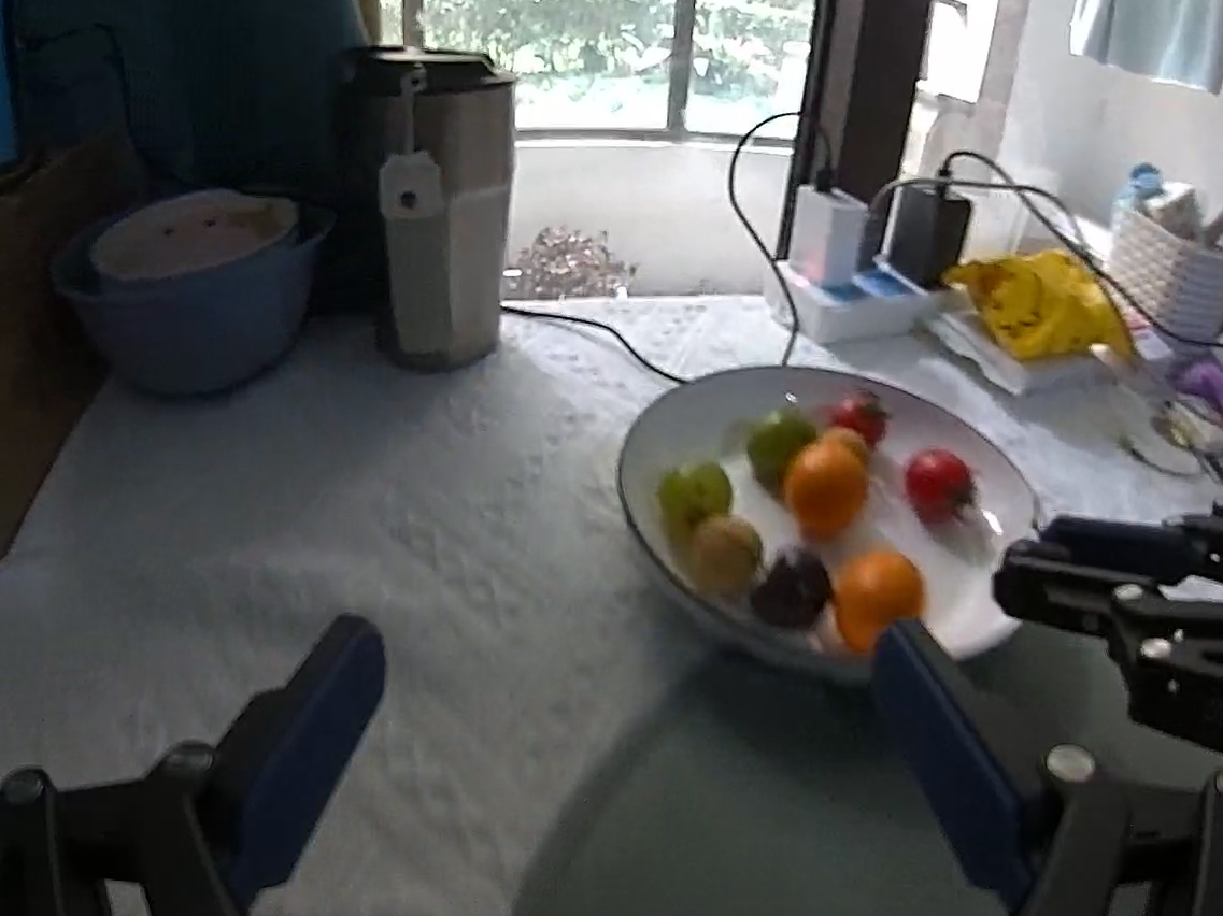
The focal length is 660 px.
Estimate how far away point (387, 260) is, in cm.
28.4
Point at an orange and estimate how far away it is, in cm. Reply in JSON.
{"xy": [827, 478], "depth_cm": 24.2}
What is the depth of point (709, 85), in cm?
174.4
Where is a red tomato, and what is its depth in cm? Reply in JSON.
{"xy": [940, 484], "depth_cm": 25.3}
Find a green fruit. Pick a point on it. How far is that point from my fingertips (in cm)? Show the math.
Where the fingertips would meet: pixel (620, 619), depth: about 13.1 cm
Green fruit: pixel (773, 445), depth: about 27.1 cm
Ahead = object depth - fingertip depth = 27.1 - 13.1 = 14.0 cm
Right of the fingertips: about 6.4 cm
Down from the fingertips: about -3.6 cm
Distance = sqrt(ahead^2 + right^2 + down^2) = sqrt(14.0^2 + 6.4^2 + (-3.6)^2) = 15.8 cm
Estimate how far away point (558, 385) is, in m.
0.34
